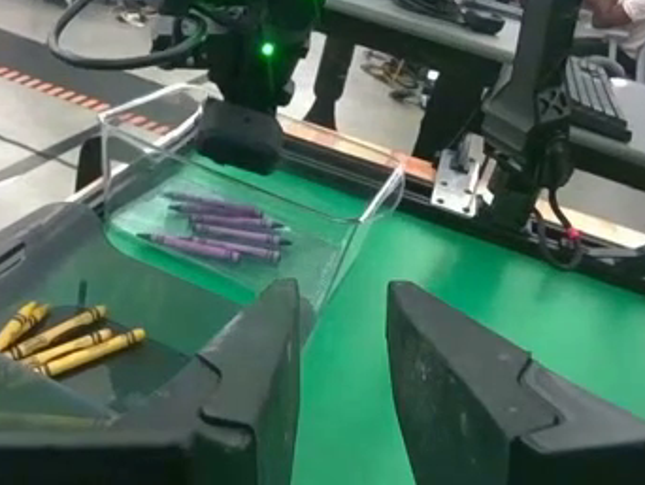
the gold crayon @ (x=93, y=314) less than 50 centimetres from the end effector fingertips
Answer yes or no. Yes.
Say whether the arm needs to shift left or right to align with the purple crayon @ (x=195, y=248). Left.
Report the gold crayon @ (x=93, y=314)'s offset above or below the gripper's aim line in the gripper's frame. Down: 16.4 centimetres.
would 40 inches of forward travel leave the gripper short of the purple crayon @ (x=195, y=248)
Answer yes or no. No.
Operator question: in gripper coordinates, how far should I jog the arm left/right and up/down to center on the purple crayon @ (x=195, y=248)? Left: 9.4 centimetres, down: 16.5 centimetres.
